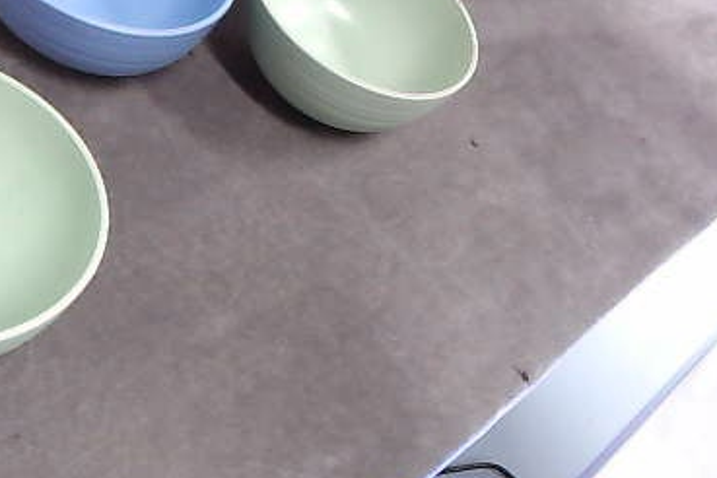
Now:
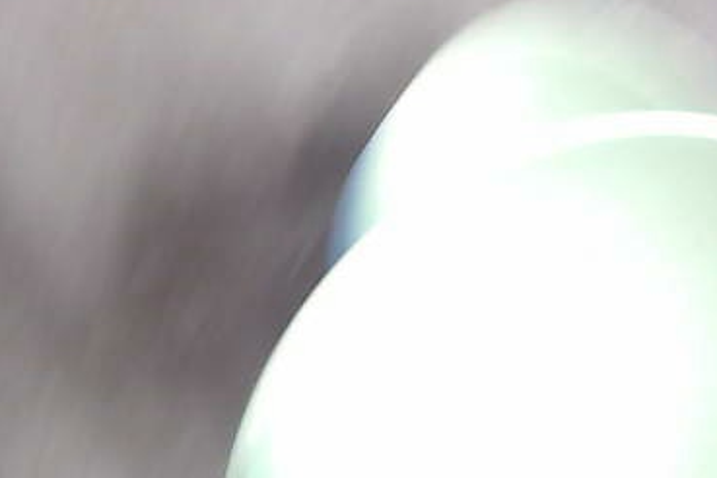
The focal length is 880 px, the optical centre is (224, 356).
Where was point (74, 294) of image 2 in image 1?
out of view
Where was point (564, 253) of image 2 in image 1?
out of view
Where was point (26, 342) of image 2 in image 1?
out of view
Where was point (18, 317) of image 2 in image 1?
out of view
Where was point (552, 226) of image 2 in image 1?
out of view
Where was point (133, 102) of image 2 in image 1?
out of view
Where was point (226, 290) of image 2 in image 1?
out of view
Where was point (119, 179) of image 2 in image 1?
out of view
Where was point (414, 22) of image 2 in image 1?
out of view
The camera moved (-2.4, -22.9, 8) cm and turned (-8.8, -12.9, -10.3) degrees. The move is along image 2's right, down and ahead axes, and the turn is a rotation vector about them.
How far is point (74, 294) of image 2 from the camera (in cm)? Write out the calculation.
Match in image 1: out of view, so can't triangulate
Depth ≈ 32.1 cm
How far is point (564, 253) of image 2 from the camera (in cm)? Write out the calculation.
Match in image 1: out of view, so can't triangulate
Depth ≈ 14.2 cm
